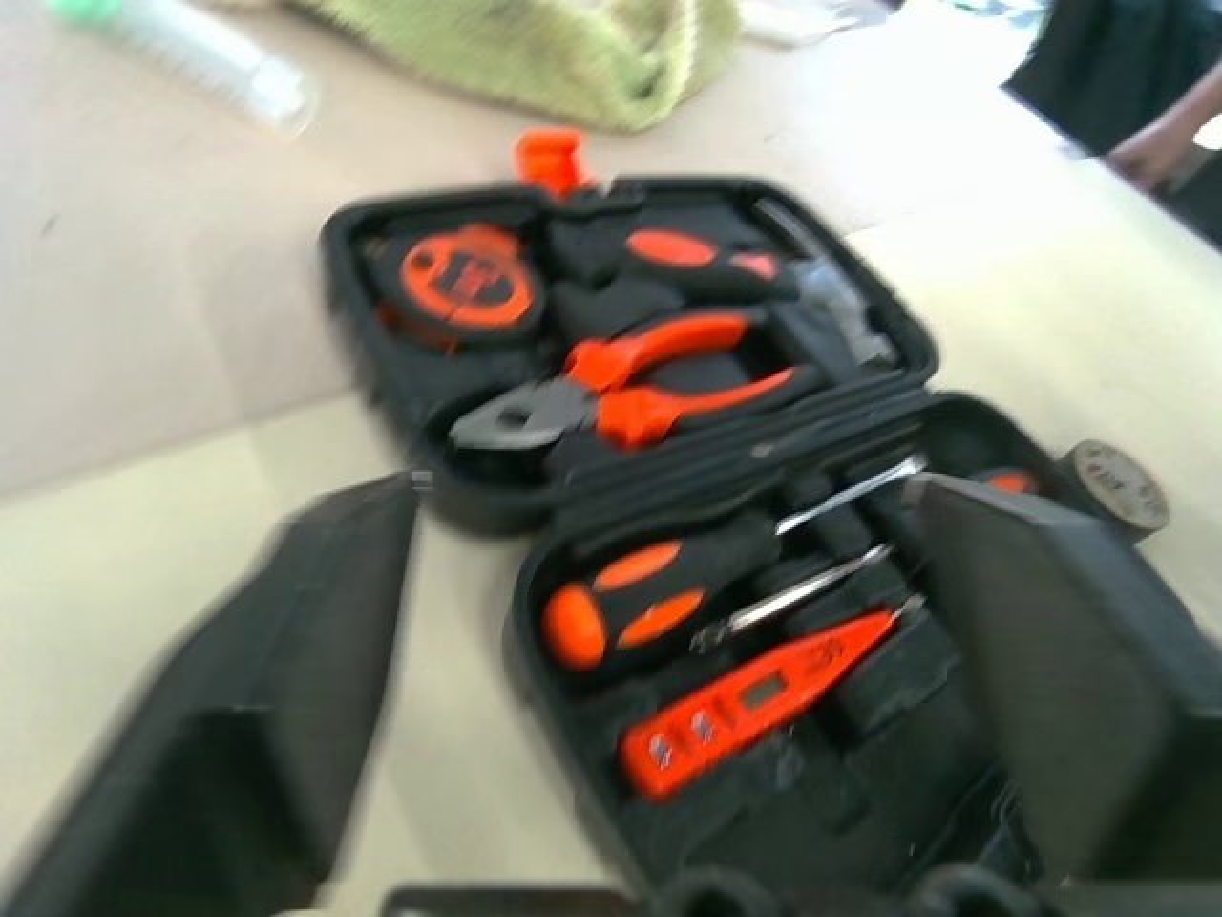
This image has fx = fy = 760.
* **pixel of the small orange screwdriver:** 760,700
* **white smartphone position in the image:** No white smartphone visible.
